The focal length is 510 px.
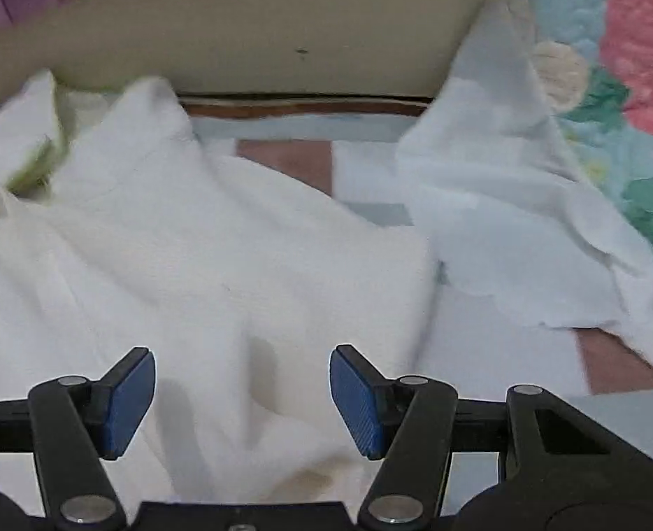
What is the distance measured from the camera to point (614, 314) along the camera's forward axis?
25.8cm

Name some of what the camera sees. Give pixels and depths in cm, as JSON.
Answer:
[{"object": "patterned sheet", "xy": [486, 337], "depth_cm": 25.1}, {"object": "white shirt", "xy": [123, 274], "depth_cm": 25.5}]

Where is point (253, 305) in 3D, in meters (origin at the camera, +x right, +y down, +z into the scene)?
(-0.034, 0.019, 0.246)

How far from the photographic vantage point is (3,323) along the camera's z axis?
0.228 metres

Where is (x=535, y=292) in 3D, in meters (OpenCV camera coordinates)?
(0.115, 0.016, 0.271)

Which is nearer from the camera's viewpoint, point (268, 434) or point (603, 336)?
point (268, 434)

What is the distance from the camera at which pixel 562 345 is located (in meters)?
0.249

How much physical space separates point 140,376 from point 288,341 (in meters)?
0.123

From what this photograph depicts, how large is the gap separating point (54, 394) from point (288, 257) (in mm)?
190

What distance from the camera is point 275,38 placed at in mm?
361

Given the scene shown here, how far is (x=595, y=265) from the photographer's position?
28.2cm

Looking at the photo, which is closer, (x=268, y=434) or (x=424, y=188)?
(x=268, y=434)

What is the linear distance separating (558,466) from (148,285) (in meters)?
0.221

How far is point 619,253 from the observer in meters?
0.280

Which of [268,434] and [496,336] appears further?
[496,336]

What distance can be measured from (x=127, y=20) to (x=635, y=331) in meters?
0.395

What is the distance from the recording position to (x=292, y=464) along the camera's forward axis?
193 millimetres

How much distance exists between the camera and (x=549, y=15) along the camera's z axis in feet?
0.991
